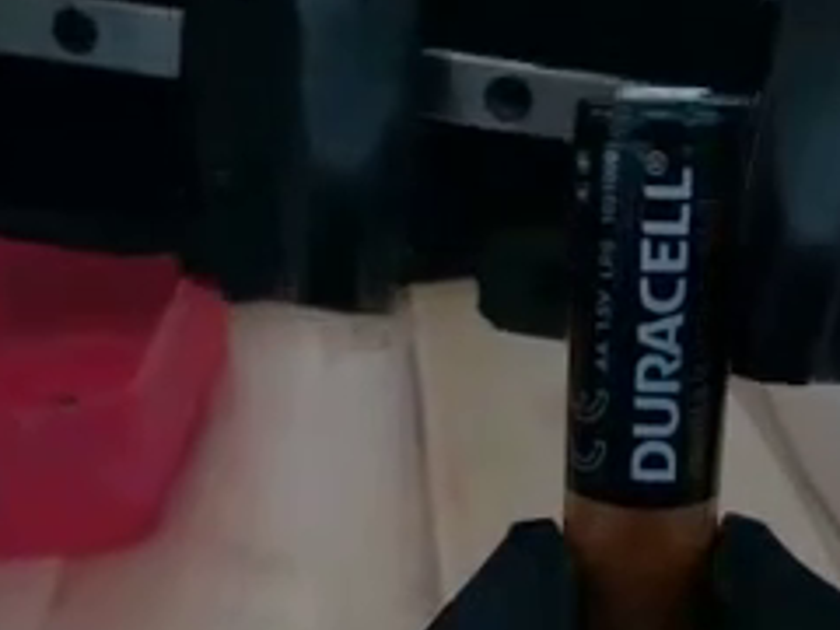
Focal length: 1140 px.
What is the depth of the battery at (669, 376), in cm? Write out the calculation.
Real span ≈ 1.3 cm
Endpoints: (572, 368), (726, 381)
Apparent span = √((726 - 572)² + (381 - 368)²) = 155 px
Depth = focal length · real span / apparent span = 1140 · 1.3 / 155 = 9.6 cm
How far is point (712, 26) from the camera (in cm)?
14.6
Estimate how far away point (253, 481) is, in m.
0.460
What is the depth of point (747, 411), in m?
0.488
